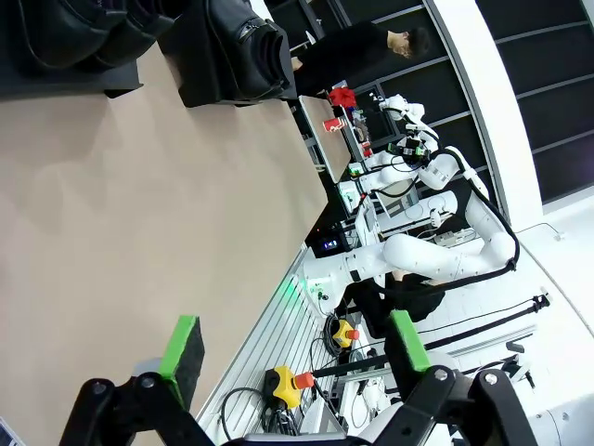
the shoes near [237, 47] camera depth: 50.5cm
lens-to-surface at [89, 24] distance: 17.5cm
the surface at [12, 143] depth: 23.1cm
